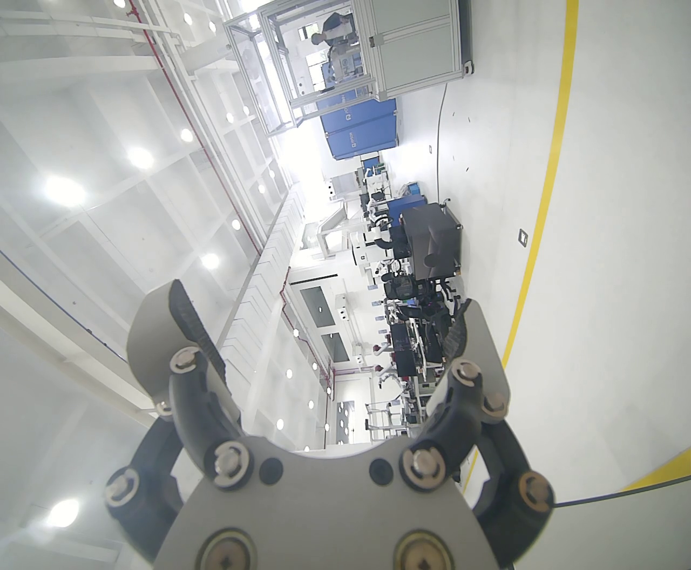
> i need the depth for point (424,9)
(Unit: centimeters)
Close to 161.7 cm.
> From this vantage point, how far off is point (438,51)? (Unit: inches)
Around 69.1 in.
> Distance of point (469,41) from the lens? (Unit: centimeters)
The depth is 170.7 cm.
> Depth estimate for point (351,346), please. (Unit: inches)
321.4 in from the camera.
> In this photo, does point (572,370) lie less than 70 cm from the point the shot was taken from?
no
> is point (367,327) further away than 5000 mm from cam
yes
